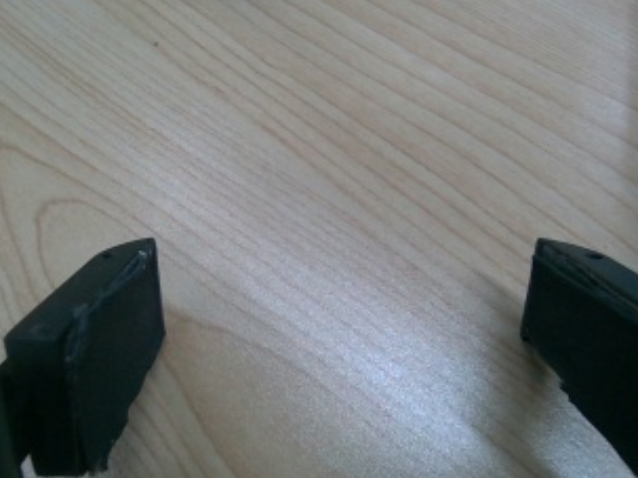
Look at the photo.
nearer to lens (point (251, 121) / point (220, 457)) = point (220, 457)
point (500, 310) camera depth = 4 in
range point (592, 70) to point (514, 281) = 3 in
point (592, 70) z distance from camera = 6 in
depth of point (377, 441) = 4 in
